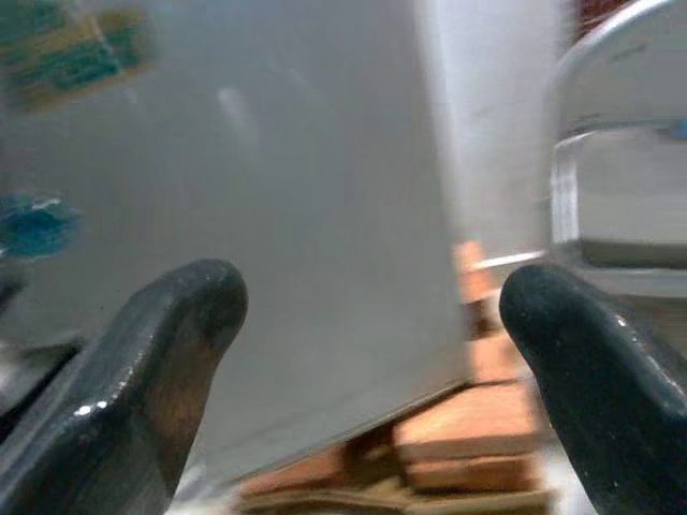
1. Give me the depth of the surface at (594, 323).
0.069 m
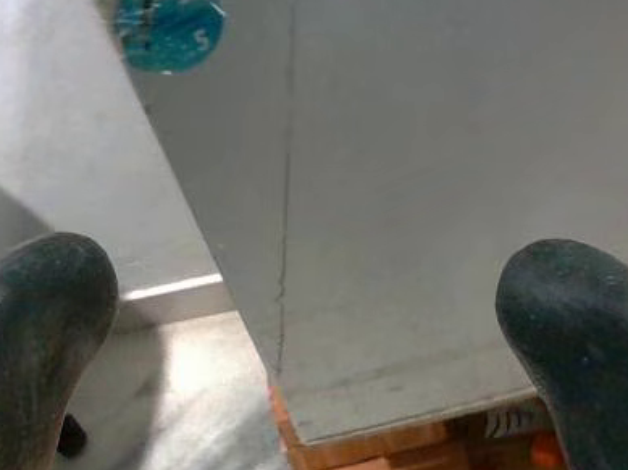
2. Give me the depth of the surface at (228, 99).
0.478 m
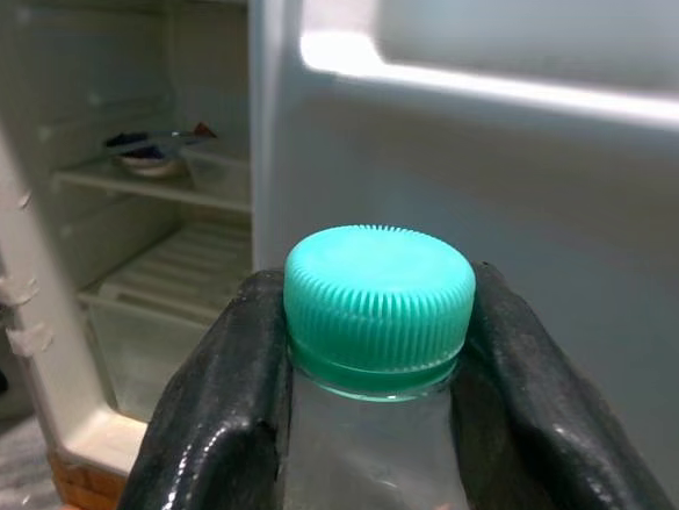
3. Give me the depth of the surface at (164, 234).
0.819 m
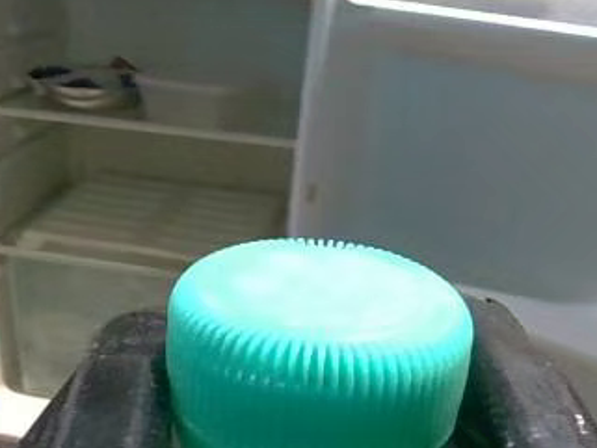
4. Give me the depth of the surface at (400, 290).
0.076 m
